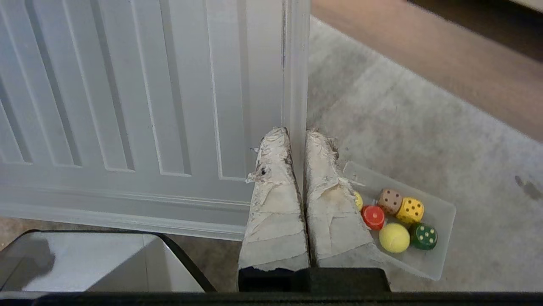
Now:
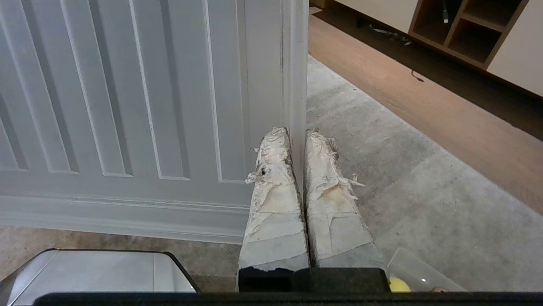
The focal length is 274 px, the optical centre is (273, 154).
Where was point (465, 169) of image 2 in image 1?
[404, 73]
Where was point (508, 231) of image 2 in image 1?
[442, 125]
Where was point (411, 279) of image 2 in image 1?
[361, 187]
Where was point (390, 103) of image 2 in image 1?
[327, 16]
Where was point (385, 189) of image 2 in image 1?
[330, 108]
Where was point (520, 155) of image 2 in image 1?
[452, 49]
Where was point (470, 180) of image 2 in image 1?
[409, 83]
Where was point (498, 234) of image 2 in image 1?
[434, 130]
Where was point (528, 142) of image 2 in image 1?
[459, 35]
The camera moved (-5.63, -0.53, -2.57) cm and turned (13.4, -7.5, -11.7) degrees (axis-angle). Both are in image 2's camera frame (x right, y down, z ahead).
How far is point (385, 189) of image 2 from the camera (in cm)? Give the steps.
Same point in image 1: (330, 108)
Lens distortion: small
Corrected for the turn = (330, 108) rotated by (-13.4, 7.5, 11.7) degrees = (370, 188)
Disparity in x = 370 - 385 = -15 px
Pixels from centre = 370 - 273 = 97 px
Depth = (focal length × move right - pixels from centre × move ahead) / disparity = (274 × (-5.63) - 97 × (-2.57)) / (-15) = (-1542.62 - (-249.29)) / (-15) = -1293.33 / (-15) = 86.2 cm
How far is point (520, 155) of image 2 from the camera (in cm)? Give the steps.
Same point in image 1: (452, 49)
Lens distortion: small
Corrected for the turn = (452, 49) rotated by (-13.4, 7.5, 11.7) degrees = (510, 154)
Disparity in x = 510 - 520 = -10 px
Pixels from centre = 510 - 273 = 237 px
Depth = (focal length × move right - pixels from centre × move ahead) / disparity = (274 × (-5.63) - 237 × (-2.57)) / (-10) = (-1542.62 - (-609.09)) / (-10) = -933.53 / (-10) = 93.4 cm
